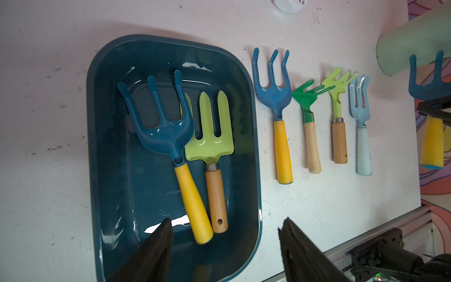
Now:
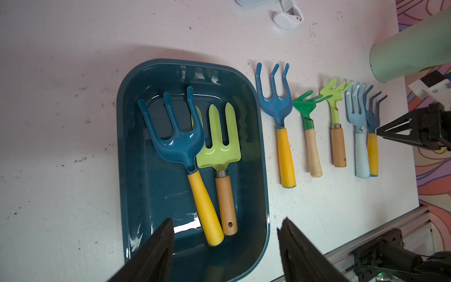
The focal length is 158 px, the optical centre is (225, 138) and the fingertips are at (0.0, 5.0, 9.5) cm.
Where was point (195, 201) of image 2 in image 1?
[182, 196]
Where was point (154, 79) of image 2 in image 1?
[137, 59]
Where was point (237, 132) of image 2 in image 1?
[230, 123]
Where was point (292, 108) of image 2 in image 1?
[291, 99]
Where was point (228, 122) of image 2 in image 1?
[220, 112]
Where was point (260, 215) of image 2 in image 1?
[252, 212]
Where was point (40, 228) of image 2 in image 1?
[9, 221]
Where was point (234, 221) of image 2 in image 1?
[225, 218]
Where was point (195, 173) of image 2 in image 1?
[183, 166]
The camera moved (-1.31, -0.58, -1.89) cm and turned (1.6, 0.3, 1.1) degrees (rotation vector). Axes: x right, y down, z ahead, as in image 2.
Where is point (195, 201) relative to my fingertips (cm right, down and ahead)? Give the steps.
Match in image 1: (182, 196)
Lens distortion: small
Without the rotation = (182, 196) rotated by (-1.6, -0.3, -1.1) degrees = (182, 202)
Parallax in x = 182 − 195 = -13 px
Pixels from centre = 182 − 225 = -43 px
Depth = (focal length × move right − pixels from centre × move ahead) ÷ parallax = (158 × (-1.31) − (-43) × (-1.89)) ÷ (-13) = (-206.98 − 81.27) ÷ (-13) = -288.25 ÷ (-13) = 22.2 cm
Right of the camera ≈ -4.3 cm
Down from the camera ≈ 8.2 cm
Offset = (right, down, depth) − fingertips = (-4.3, 8.2, 22.2) − (0.0, 5.0, 9.5) = (-4.3, 3.2, 12.7) cm
Between the fingers? no
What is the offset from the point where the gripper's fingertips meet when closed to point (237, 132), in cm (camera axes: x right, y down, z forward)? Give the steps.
Match in image 1: (230, 123)
Lens distortion: small
Without the rotation = (230, 123) rotated by (-1.6, -0.3, -1.1) degrees = (229, 127)
Parallax in x = 229 − 237 = -8 px, too small to triangulate
Depth ≈ 25.4 cm
Right of the camera = (x − centre x) × depth ÷ focal length = (237 − 225) × 25.4 ÷ 158 = 1.9 cm
Down from the camera = (y − centre y) × depth ÷ focal length = (132 − 138) × 25.4 ÷ 158 = -1.0 cm
Offset = (right, down, depth) − fingertips = (1.9, -1.0, 25.4) − (0.0, 5.0, 9.5) = (1.9, -6.0, 15.9) cm
Between the fingers? no
